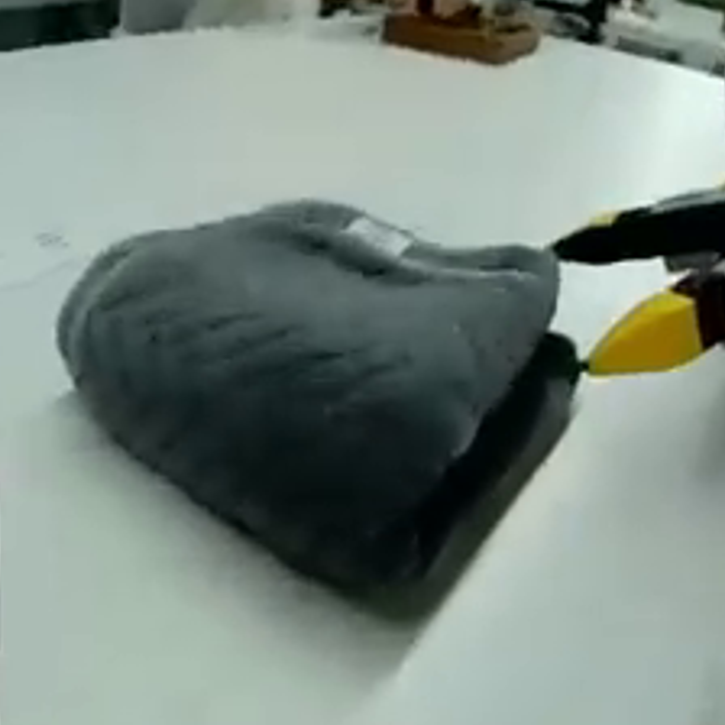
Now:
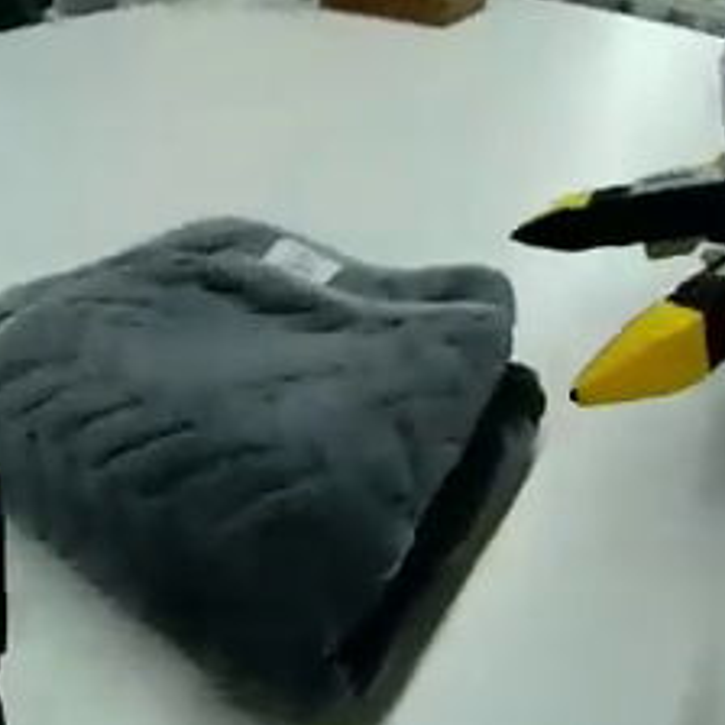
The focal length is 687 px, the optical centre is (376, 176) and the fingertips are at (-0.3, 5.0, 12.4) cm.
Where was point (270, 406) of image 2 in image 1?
[357, 331]
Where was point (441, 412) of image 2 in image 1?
[495, 352]
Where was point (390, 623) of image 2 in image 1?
[451, 510]
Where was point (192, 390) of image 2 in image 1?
[292, 316]
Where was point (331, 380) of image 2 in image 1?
[404, 321]
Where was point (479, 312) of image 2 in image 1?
[526, 280]
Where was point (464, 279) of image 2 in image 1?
[515, 255]
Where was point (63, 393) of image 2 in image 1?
[185, 308]
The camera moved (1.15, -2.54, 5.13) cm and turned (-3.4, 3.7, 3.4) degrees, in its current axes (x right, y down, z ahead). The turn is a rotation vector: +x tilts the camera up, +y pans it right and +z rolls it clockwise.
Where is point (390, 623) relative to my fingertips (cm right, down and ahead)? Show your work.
Match in image 1: (451, 510)
Lens distortion: too large to triangulate
Depth by eye ≈ 16.4 cm
Right of the camera ≈ 0.4 cm
Down from the camera ≈ 12.6 cm
Offset = (right, down, depth) - fingertips = (0.4, 12.6, 16.4) - (-0.3, 5.0, 12.4) = (0.7, 7.6, 4.0) cm
If I closed now, would that point be between the fingertips? no
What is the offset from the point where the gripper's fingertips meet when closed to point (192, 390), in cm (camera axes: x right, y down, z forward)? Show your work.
Match in image 1: (292, 316)
Lens distortion: too large to triangulate
Depth by eye ≈ 19.5 cm
Right of the camera ≈ -5.5 cm
Down from the camera ≈ 6.4 cm
Offset = (right, down, depth) - fingertips = (-5.5, 6.4, 19.5) - (-0.3, 5.0, 12.4) = (-5.2, 1.4, 7.1) cm
If I closed now, would that point be between the fingertips? no
